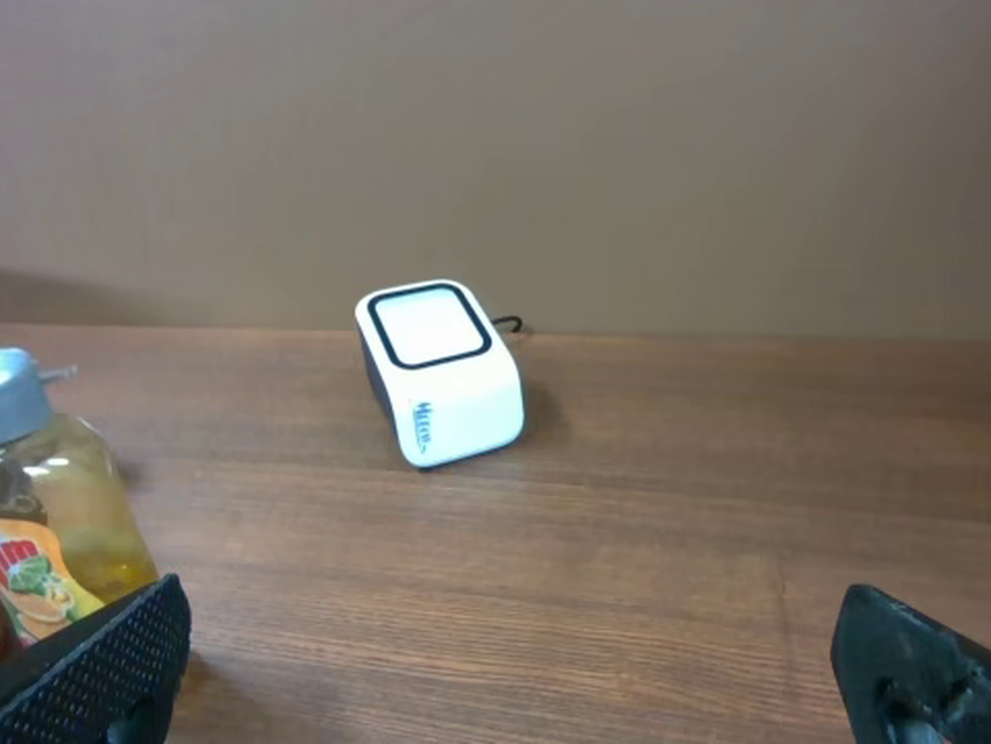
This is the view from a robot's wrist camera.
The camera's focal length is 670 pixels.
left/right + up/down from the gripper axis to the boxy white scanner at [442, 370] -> Move the gripper 47 mm to the left and 112 mm down.
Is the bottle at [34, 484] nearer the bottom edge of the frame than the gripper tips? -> No.
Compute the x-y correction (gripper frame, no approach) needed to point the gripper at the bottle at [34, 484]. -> In the gripper's own frame, pointing the fingers straight at the bottle at [34, 484] calls for a shift of 175 mm to the left and 67 mm down.
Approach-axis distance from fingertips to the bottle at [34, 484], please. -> The bottle at [34, 484]: 130 mm.
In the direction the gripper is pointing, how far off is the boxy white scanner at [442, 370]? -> Approximately 329 mm.
